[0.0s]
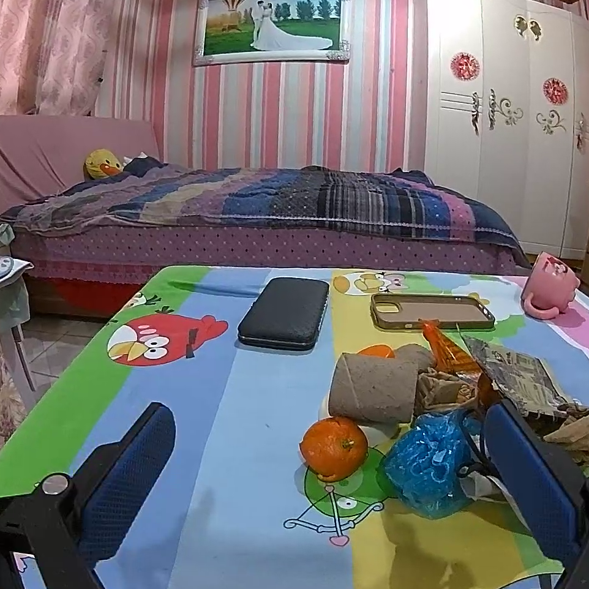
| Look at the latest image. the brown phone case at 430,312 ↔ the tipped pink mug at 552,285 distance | 18 cm. |
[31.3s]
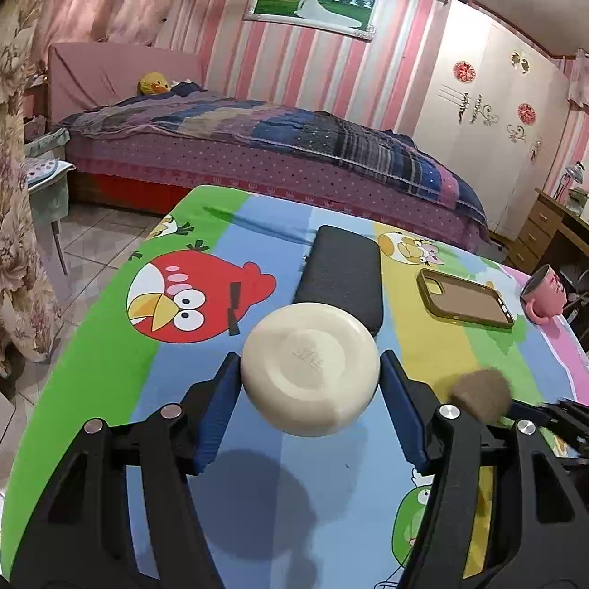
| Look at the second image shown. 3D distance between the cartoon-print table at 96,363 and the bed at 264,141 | 97 cm. |
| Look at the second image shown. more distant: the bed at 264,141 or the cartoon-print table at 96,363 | The bed. |
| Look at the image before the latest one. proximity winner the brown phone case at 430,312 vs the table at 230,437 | The table. |
